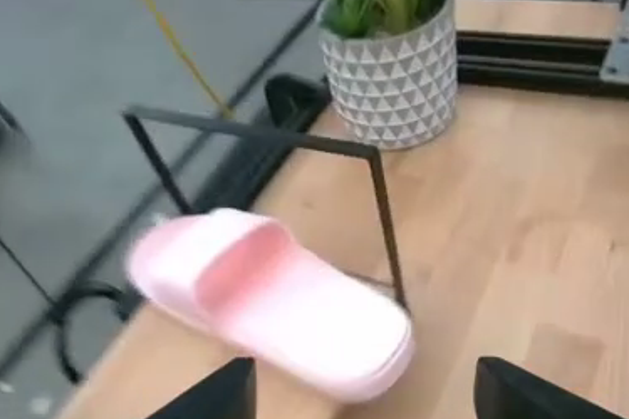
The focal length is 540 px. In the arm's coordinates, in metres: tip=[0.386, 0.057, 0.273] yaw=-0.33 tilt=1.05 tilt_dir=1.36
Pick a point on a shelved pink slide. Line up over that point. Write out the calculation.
Shelved pink slide: at (275, 304)
Where the gripper would land: below the image
Offset right in the image ≈ -0.088 m
Offset up in the image ≈ 0.189 m
Image right, in the arm's axes = (cos(yaw), sin(yaw)) = (cos(-0.33), sin(-0.33)) = (0.946, -0.324)
Image up, in the arm's axes = (-sin(yaw), cos(yaw)) = (0.324, 0.946)
Move = offset right × image right + offset up × image up = -0.088 × (0.946, -0.324) + 0.189 × (0.324, 0.946) = (-0.022, 0.207) m
Target = tip + move = (0.386, 0.057) + (-0.022, 0.207) = (0.364, 0.264) m
Distance to move = √((-0.022)² + 0.207²) = 0.208 m
Lined up to begin with (within 0.02 m)? 0.208 ≥ 0.02, so no
